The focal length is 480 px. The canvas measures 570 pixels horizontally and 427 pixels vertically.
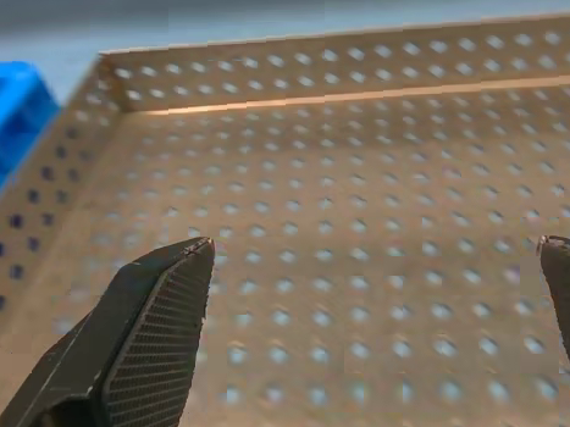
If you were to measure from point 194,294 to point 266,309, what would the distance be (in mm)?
110

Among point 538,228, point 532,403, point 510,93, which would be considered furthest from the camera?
point 510,93

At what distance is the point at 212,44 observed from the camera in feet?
0.900

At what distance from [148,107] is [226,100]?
0.050 m

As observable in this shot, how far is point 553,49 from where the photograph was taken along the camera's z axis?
0.847ft

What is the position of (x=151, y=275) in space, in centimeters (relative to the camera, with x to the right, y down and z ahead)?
(-2.1, 1.0, 7.9)

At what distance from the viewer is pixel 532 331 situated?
0.175m

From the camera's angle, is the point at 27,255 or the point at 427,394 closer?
the point at 427,394

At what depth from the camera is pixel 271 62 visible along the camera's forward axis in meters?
0.281

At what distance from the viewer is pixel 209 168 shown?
267 mm

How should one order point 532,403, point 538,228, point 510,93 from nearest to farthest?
point 532,403 → point 538,228 → point 510,93

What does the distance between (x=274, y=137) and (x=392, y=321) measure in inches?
5.24

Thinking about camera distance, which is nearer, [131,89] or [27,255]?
[27,255]

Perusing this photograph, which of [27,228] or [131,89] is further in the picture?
[131,89]

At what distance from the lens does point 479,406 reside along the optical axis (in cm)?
16.0

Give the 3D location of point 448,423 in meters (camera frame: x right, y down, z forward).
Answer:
(0.054, 0.070, 0.158)

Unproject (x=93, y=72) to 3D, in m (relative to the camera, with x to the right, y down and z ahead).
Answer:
(-0.110, -0.081, 0.282)

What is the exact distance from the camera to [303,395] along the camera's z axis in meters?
0.173

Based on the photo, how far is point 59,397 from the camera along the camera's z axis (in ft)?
0.193

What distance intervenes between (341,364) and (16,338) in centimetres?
13.6

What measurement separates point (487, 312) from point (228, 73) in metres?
0.196

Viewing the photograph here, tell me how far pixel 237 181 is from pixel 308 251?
0.063 m

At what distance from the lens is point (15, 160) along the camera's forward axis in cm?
25.8
